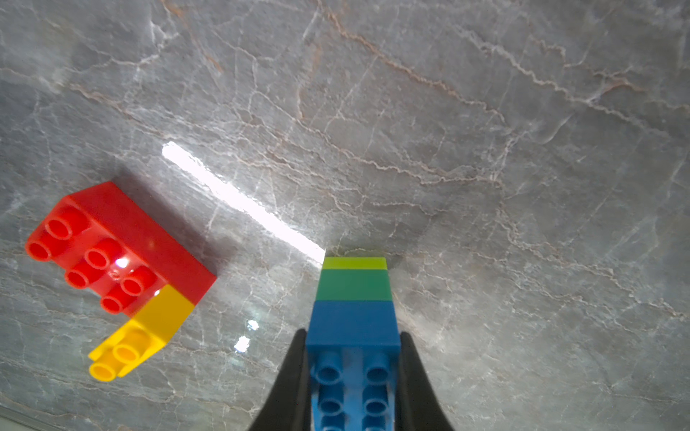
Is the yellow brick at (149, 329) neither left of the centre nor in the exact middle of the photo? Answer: no
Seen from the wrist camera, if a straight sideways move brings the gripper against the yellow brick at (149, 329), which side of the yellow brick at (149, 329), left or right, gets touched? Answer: right
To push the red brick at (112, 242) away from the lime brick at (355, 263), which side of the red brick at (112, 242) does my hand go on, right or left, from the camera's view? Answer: right
